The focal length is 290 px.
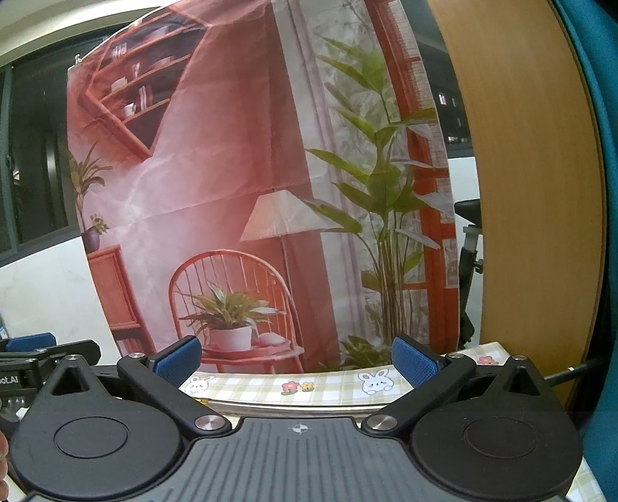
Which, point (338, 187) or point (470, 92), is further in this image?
point (338, 187)

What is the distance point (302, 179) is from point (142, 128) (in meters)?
0.573

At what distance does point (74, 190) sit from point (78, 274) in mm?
561

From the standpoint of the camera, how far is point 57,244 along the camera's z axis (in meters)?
1.119

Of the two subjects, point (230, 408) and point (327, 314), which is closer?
point (230, 408)

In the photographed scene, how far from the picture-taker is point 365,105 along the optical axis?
0.758 metres

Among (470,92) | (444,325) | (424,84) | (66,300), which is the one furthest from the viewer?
(66,300)

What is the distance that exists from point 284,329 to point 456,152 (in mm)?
1194

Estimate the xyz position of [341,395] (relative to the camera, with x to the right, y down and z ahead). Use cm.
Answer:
(7.8, 32.9, 61.1)

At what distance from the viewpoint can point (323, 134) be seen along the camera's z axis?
30.87 inches

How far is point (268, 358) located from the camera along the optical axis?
37.10 inches

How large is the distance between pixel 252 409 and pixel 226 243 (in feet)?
1.617

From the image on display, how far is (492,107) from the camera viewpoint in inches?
20.83

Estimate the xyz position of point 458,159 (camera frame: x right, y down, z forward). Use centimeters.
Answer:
(72.2, -45.0, 124.2)

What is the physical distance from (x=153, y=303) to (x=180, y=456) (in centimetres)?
104.2

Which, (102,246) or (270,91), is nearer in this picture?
(270,91)

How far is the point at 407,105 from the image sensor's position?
29.48 inches

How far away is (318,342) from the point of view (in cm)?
92.1

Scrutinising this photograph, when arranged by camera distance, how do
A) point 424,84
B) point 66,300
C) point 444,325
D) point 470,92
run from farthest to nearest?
point 66,300
point 444,325
point 424,84
point 470,92

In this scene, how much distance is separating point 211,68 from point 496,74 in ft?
2.605

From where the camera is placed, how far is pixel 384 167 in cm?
79.2

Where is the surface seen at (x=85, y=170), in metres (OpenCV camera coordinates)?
(-0.841, -0.325, 0.844)

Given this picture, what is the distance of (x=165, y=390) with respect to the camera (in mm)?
65
